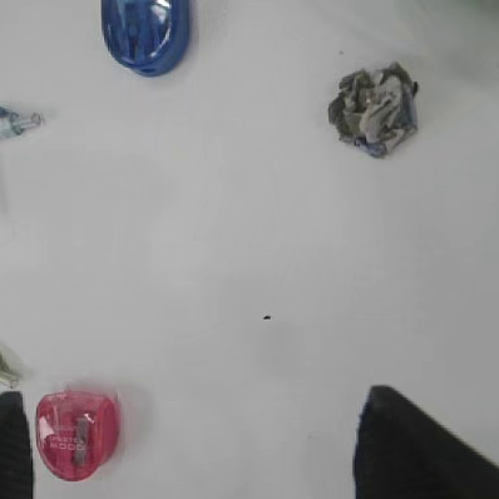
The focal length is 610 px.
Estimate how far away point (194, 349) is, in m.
0.289
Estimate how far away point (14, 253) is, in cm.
31.2
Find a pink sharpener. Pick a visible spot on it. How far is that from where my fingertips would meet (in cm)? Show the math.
Where the fingertips would meet: at (189, 406), depth ≈ 12.1 cm
Pink sharpener: at (77, 434), depth ≈ 29.2 cm
Ahead = object depth - fingertip depth = 29.2 - 12.1 = 17.1 cm
Right of the fingertips ≈ -5.5 cm
Down from the fingertips ≈ 4.9 cm
Straight-line distance = √(ahead² + right² + down²) = √(17.1² + (-5.5)² + 4.9²) = 18.6 cm
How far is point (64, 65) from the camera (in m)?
0.295
